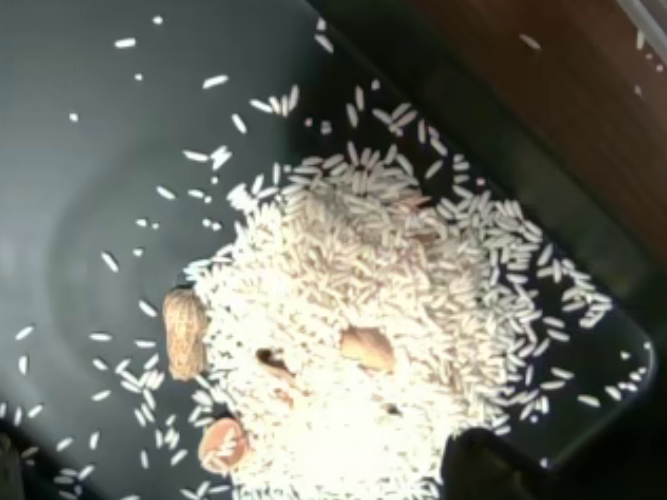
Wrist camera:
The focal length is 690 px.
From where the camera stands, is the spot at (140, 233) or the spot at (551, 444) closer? spot at (140, 233)
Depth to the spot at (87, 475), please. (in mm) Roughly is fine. 214
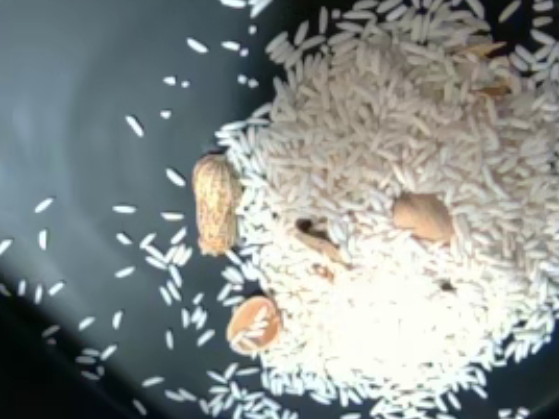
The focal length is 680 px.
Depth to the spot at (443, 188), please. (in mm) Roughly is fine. 184
